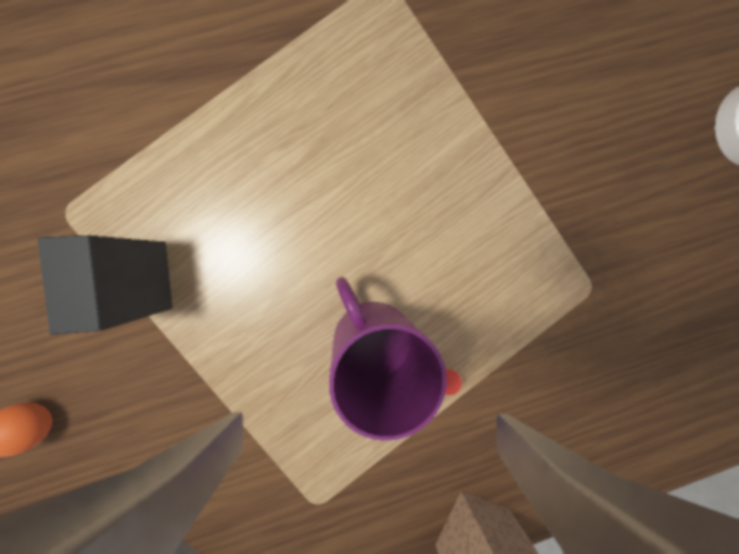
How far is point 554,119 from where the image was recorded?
325 millimetres

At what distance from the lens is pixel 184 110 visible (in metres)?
0.29

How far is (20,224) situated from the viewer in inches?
11.31

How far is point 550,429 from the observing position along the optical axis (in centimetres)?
34.7

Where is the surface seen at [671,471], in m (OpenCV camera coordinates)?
(0.351, 0.226, 0.364)

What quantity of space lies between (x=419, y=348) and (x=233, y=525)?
0.27 metres

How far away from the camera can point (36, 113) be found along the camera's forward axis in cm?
28.3

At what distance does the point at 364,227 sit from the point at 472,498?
0.31 m

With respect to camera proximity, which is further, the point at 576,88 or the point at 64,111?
the point at 576,88

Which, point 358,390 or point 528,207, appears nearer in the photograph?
point 358,390

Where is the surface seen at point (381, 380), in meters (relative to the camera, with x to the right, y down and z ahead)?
(0.012, 0.103, 0.314)

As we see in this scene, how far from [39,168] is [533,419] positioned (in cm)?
54.8

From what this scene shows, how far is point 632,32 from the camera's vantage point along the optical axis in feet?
1.07

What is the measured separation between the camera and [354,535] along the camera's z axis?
1.100 feet

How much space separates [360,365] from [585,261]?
0.871ft

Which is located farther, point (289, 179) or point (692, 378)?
point (692, 378)

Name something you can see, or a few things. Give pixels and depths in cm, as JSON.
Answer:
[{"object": "ball", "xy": [453, 383], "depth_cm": 30.7}, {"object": "mug", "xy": [383, 371], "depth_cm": 32.1}, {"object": "box", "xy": [103, 282], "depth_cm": 21.7}]

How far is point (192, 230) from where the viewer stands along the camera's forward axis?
30.0 centimetres
